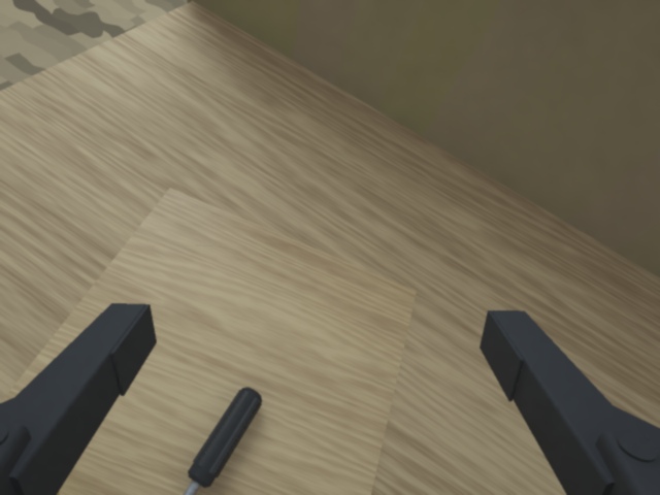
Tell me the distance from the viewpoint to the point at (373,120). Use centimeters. Its depth is about 61.1 centimeters.
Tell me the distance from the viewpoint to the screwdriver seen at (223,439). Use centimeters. Its depth is about 32.0 centimeters.
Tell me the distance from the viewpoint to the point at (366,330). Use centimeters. Its depth is about 42.4 centimeters.
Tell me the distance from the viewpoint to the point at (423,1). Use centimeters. Its depth is about 48.9 centimeters.
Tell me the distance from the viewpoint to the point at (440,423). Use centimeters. Its depth is about 39.2 centimeters.
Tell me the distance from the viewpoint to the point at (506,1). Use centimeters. Its depth is about 44.7 centimeters.
